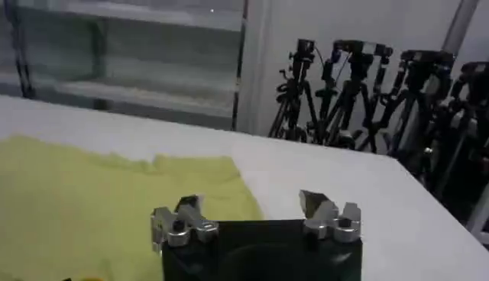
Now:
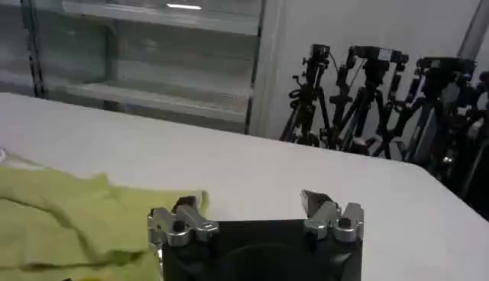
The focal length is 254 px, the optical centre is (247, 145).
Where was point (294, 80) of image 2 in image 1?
[281, 74]
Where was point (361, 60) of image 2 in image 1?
[346, 54]
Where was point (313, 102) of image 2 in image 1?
[299, 96]
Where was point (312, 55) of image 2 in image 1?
[297, 50]
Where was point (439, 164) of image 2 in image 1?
[422, 155]
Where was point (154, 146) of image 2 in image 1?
[137, 142]
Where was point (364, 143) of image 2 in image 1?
[351, 135]
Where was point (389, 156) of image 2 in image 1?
[375, 148]
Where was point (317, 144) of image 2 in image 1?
[304, 138]
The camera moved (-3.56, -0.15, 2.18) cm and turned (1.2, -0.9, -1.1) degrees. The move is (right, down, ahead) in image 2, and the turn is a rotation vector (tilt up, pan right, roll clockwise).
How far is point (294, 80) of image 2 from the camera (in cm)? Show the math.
Same point in image 1: (281, 74)
Lens distortion: small
With the camera's turn undone = (281, 74) rotated by (-1.2, 0.9, 1.1) degrees = (286, 80)
Parallax in x = 286 − 294 = -8 px, too small to triangulate
Depth by eye ≈ 153.7 cm
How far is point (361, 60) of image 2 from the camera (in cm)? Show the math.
Same point in image 1: (346, 54)
Lens distortion: small
With the camera's turn undone = (346, 54) rotated by (-1.2, 0.9, 1.1) degrees = (352, 61)
Parallax in x = 352 − 361 = -9 px, too small to triangulate
Depth by eye ≈ 141.3 cm
